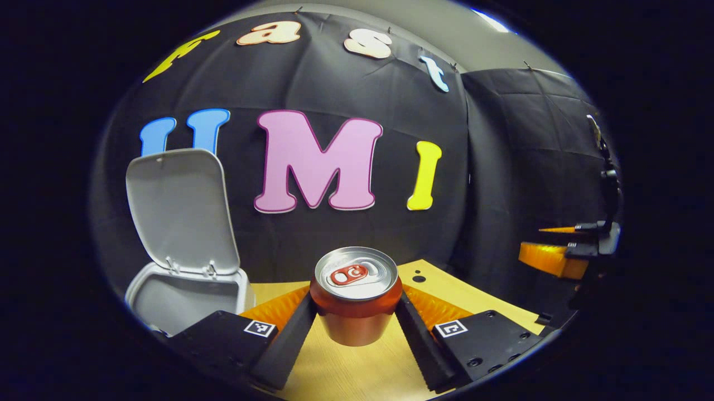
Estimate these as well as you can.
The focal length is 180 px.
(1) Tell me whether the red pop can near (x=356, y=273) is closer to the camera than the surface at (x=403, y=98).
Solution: yes
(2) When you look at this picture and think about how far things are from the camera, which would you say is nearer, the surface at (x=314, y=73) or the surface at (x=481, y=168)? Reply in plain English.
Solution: In the depth comparison of the surface at (x=314, y=73) and the surface at (x=481, y=168), the closer one is the surface at (x=314, y=73).
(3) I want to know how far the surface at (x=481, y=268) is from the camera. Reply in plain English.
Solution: The depth of the surface at (x=481, y=268) is 75.8 cm.
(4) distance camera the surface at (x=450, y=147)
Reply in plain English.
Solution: The surface at (x=450, y=147) is at a depth of 64.4 cm.
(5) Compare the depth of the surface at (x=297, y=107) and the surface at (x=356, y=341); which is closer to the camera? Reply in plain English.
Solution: For the surface at (x=297, y=107) versus the surface at (x=356, y=341), closer to the camera is the surface at (x=356, y=341).
